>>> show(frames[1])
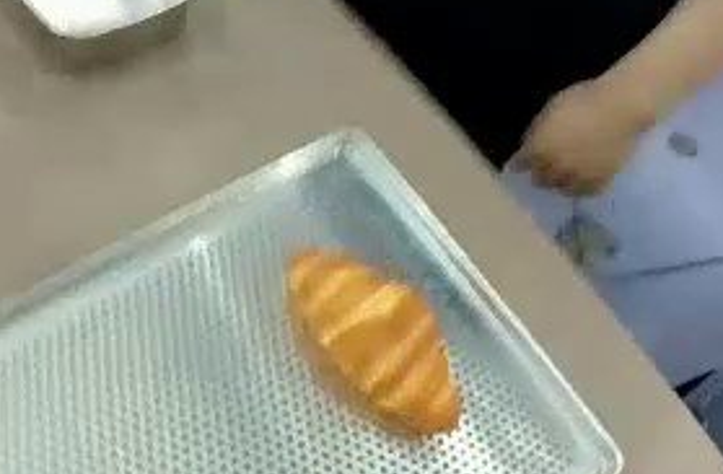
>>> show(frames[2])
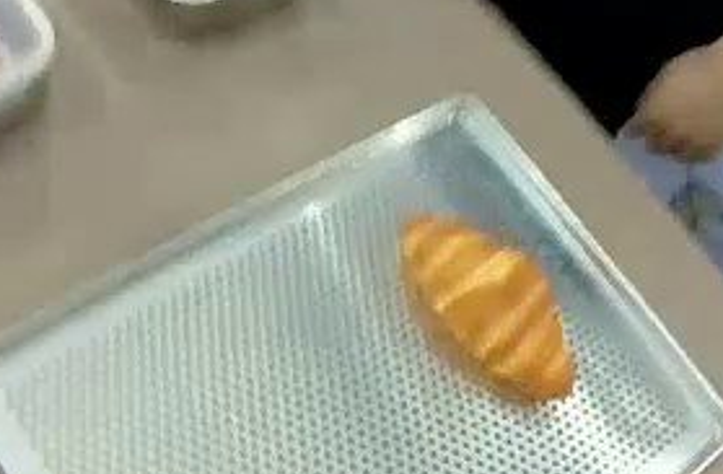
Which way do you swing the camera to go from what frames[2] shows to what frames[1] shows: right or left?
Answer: right
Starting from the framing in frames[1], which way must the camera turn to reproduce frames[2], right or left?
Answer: left
